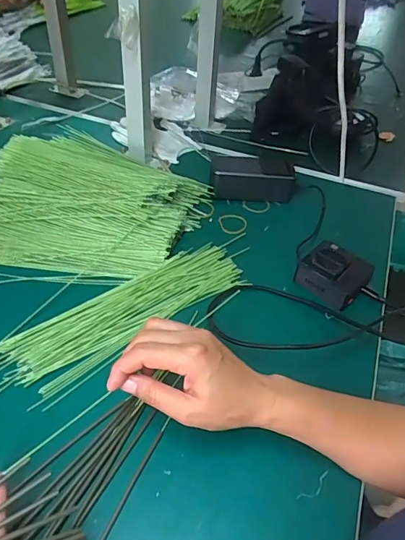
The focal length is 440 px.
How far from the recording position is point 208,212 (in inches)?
26.07

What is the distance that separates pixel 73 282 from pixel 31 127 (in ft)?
1.149

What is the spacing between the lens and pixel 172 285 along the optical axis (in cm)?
54.3

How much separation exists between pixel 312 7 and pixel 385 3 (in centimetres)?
36.5

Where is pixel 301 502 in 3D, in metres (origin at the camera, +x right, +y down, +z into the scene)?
(0.088, 0.207, 0.387)

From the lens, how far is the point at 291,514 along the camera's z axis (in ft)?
1.251

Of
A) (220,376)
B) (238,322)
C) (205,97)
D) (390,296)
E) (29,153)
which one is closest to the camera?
(220,376)

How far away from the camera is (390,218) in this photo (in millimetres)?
733

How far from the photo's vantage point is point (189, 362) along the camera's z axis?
1.149 ft

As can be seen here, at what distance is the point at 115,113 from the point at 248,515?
0.710 m

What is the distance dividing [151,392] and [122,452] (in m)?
0.087

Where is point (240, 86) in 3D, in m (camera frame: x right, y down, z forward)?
(0.082, -0.399, 0.944)

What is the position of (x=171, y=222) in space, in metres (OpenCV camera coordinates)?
(-0.042, -0.064, 0.587)

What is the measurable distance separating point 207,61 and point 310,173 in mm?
263

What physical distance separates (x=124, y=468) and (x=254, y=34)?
1182mm

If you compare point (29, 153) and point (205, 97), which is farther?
point (205, 97)

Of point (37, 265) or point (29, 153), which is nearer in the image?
point (37, 265)

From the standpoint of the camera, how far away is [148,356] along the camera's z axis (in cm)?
35.4

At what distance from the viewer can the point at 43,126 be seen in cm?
75.9

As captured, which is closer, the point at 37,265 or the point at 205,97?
the point at 37,265

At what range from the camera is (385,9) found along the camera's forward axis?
140.5 cm

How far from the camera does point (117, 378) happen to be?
362 mm

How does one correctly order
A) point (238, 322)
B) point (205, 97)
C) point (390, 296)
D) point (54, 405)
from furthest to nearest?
point (390, 296) > point (205, 97) > point (238, 322) > point (54, 405)
